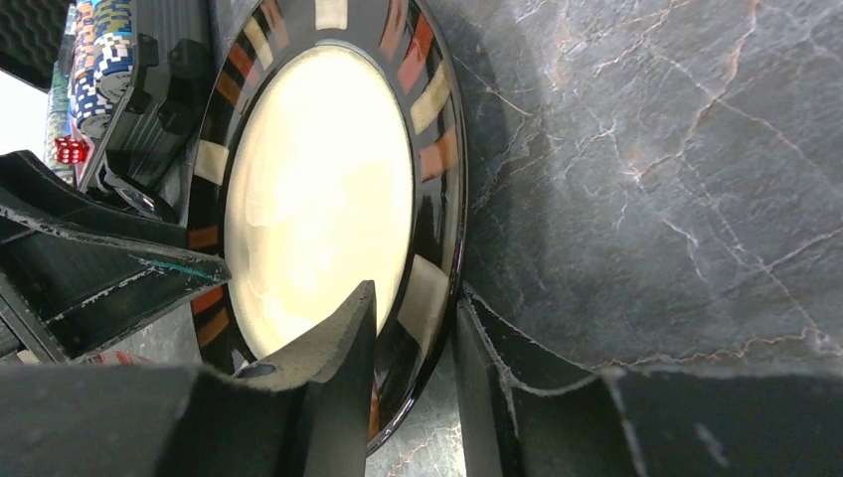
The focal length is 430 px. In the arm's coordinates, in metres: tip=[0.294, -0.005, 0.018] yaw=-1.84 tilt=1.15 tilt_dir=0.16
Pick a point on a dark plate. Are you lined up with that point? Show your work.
Dark plate: at (391, 30)
Going straight down, the gripper lands at: (414, 288)
Offset right in the image ~ -0.005 m
Offset up in the image ~ 0.093 m
Image right, in the arm's axes = (cos(yaw), sin(yaw)) = (cos(-1.84), sin(-1.84)) = (-0.266, -0.964)
Image up, in the arm's axes = (-sin(yaw), cos(yaw)) = (0.964, -0.266)
Move = offset right * image right + offset up * image up = -0.005 * (-0.266, -0.964) + 0.093 * (0.964, -0.266) = (0.091, -0.020) m
Goal = tip + move = (0.294, -0.005) + (0.091, -0.020) = (0.385, -0.025) m
Distance to move = sqrt(0.091**2 + (-0.020)**2) = 0.093 m
Lined up (within 0.02 m)? 0.093 >= 0.02, so no
